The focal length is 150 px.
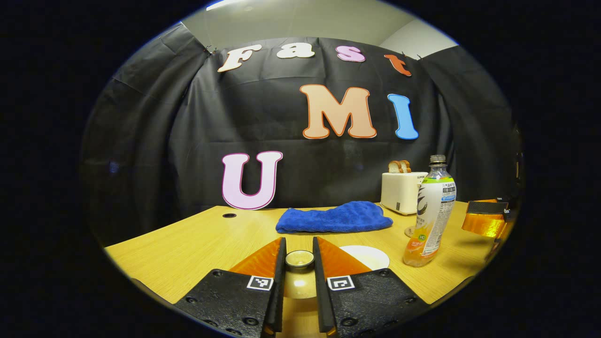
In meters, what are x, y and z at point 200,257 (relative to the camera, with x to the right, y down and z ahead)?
(-0.201, 0.197, 0.203)

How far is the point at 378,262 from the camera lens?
0.462 ft

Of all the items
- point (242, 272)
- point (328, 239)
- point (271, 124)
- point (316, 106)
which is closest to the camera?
point (242, 272)

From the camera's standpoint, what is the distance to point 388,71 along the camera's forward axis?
64.7cm

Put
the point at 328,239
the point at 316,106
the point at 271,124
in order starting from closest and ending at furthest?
the point at 328,239 → the point at 316,106 → the point at 271,124

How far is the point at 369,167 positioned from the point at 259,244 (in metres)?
0.619

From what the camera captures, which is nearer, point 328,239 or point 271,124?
point 328,239

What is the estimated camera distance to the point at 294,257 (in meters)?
0.107

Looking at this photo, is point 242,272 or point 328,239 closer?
point 242,272

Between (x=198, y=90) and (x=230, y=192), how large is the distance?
780mm

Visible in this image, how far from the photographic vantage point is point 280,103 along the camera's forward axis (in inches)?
26.82

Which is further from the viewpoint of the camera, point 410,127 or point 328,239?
point 410,127

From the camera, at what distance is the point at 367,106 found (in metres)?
0.655

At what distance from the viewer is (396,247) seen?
244 millimetres

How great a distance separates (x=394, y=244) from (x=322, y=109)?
0.659 metres

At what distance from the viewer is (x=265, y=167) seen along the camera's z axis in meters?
0.709

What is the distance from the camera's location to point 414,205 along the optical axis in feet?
1.356

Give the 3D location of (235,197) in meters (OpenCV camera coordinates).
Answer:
(-0.322, 0.149, 0.680)

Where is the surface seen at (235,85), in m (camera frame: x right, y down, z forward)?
(-0.393, -0.577, 0.700)

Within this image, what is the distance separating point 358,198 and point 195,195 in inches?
33.79

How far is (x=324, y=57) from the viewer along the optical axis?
656 mm

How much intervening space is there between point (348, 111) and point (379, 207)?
20.28 inches

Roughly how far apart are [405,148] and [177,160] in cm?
124.9
